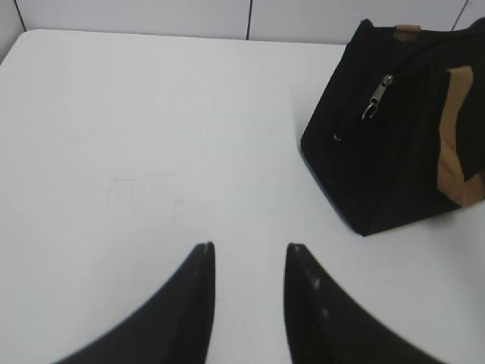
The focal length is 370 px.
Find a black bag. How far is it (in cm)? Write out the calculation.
Position in the image: (392, 140)
Endpoints: (392, 27), (392, 227)
Span in the image = 227 - 27 = 200 px
Real span ≈ 20.5 cm
Distance = focal length · real span / span in the image = 370 · 20.5 / 200 = 37.9 cm
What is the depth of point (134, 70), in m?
0.622
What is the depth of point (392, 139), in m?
0.352
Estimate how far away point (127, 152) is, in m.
0.493
